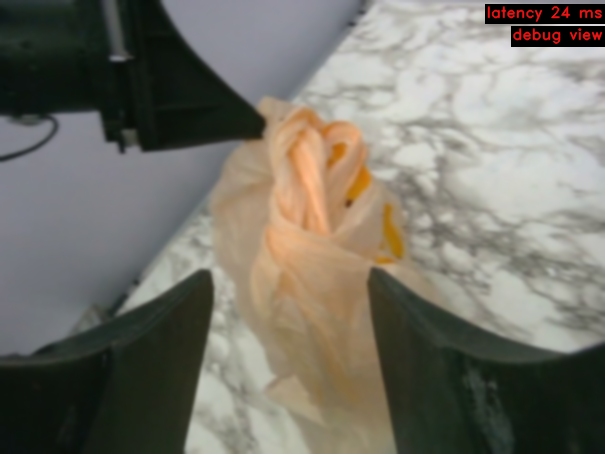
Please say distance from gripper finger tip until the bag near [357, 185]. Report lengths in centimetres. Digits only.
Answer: 9.4
